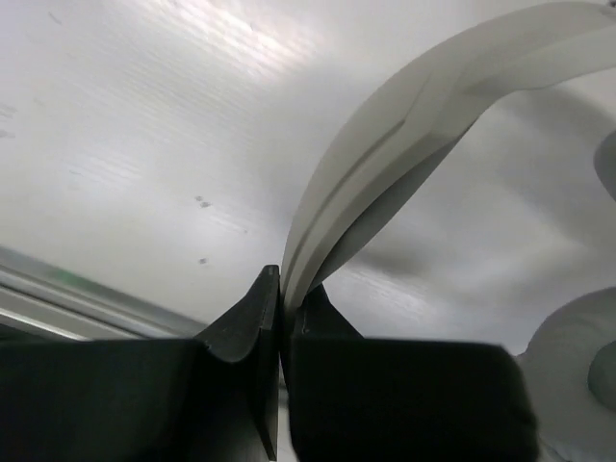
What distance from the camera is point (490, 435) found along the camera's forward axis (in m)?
0.030

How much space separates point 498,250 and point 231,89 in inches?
7.98

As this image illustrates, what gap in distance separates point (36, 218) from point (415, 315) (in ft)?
0.866

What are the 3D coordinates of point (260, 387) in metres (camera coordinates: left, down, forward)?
(0.009, 0.029, 0.071)

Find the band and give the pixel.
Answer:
(404, 126)

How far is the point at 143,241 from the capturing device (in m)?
0.248

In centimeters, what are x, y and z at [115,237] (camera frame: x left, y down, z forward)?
(12.7, 0.2, 24.7)

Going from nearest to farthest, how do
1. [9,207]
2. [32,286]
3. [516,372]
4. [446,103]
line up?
[516,372] < [446,103] < [9,207] < [32,286]

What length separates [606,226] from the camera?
0.254 metres

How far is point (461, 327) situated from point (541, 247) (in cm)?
7.9

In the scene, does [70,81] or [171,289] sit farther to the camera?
[171,289]

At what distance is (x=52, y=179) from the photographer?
0.232m

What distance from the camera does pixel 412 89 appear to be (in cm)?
8.2

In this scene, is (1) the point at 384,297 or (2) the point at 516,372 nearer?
(2) the point at 516,372

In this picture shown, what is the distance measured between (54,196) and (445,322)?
10.96 inches

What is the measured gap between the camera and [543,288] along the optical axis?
0.885 feet

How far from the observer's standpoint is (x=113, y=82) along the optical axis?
214mm

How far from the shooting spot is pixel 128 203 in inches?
9.40
